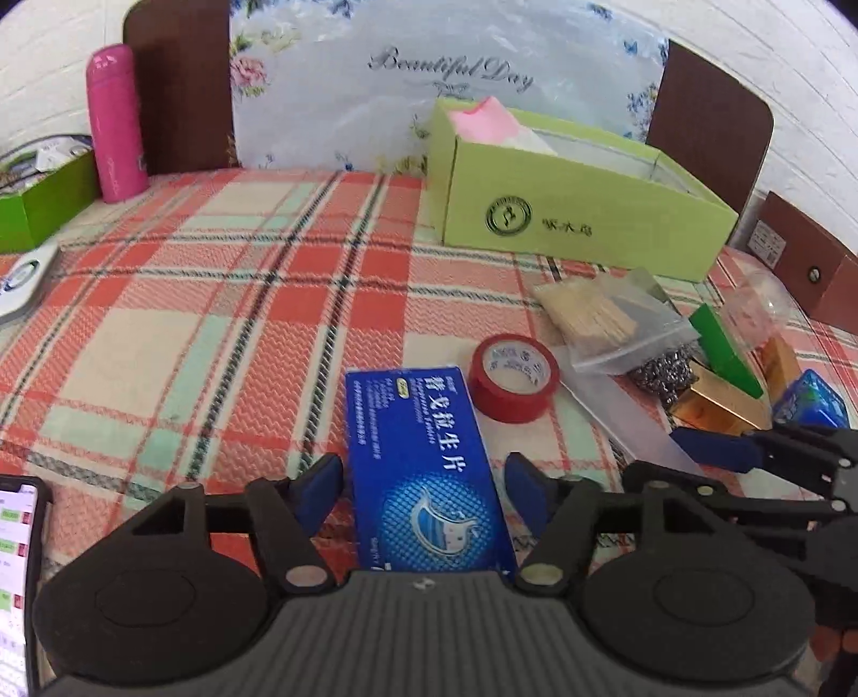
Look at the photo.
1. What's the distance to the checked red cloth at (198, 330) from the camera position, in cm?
21.0
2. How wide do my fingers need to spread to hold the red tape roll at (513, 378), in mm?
44
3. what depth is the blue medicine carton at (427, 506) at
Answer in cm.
13.1
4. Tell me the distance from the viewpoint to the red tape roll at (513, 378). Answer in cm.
19.7
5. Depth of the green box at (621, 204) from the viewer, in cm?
26.9
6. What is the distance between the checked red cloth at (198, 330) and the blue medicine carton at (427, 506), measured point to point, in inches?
6.7
